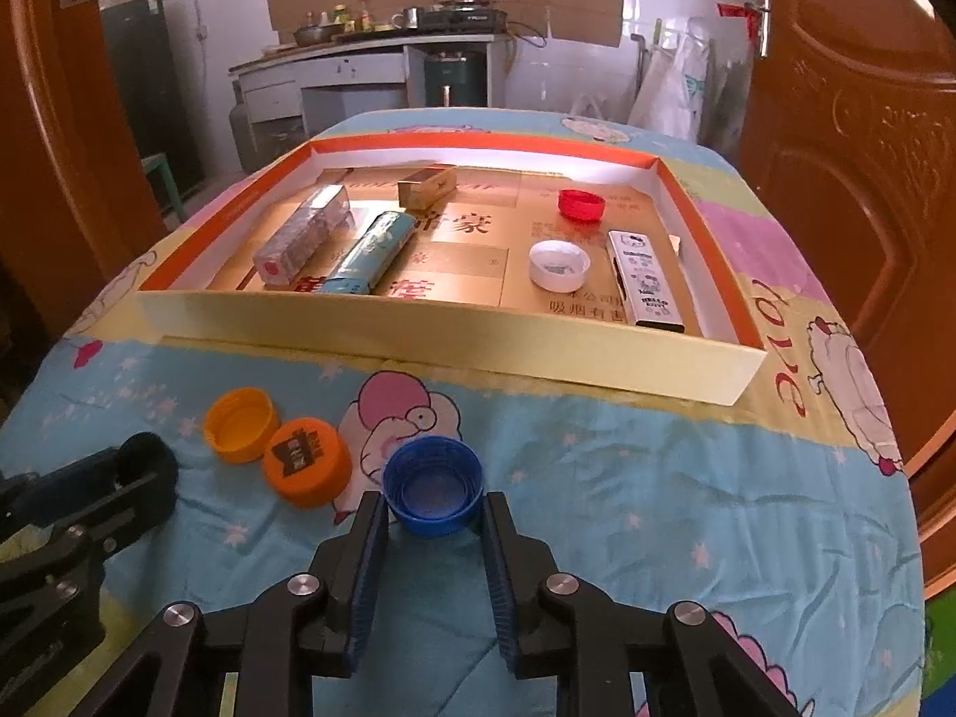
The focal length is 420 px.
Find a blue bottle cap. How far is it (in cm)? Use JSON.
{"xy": [433, 485], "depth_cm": 12.7}
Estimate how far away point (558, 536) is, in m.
0.12
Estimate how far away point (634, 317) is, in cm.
17.1
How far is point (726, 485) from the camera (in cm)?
12.7
